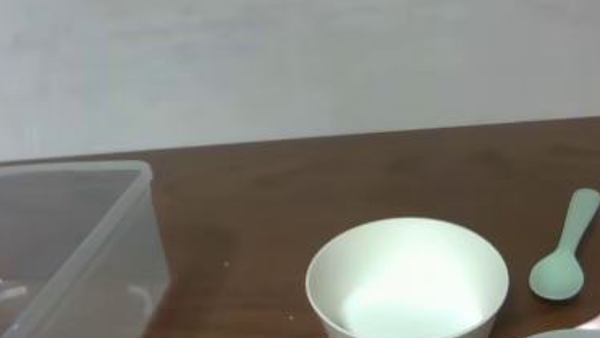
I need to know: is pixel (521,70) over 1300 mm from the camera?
no
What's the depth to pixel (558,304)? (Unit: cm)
32.3 cm
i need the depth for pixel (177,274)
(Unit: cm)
41.6 cm
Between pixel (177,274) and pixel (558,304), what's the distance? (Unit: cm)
28.0 cm
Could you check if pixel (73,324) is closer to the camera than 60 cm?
yes
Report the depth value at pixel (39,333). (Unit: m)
0.243 m
